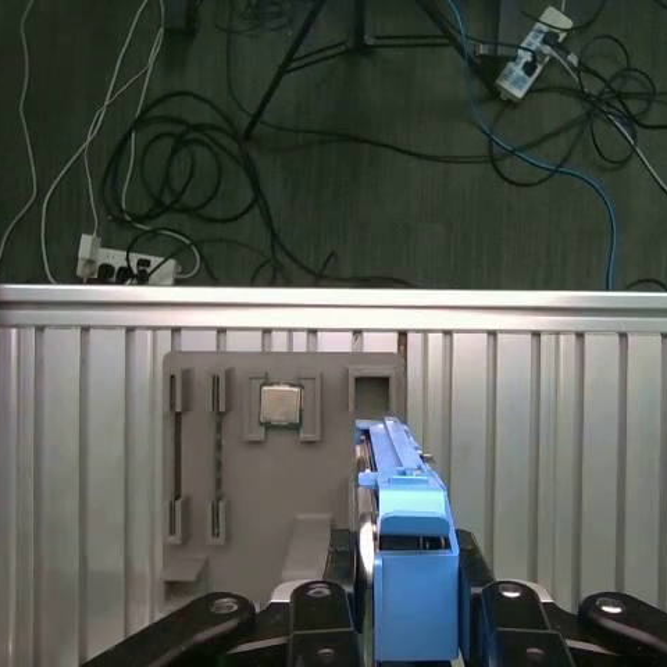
How wide is the processor chip where the fingers would close on it? Answer in a sentence.
=> A gripper closing on the processor chip needs an opening of about 1.3 in.
distance from the grey fixture plate at (225, 460) to the disk at (406, 535)? Answer in a sentence.
=> The distance separating the grey fixture plate and the disk is roughly 14.4 in.
Need depth of the disk from the camera. Answer in a sentence.
=> Looking through the camera, the disk is about 5.4 in away.
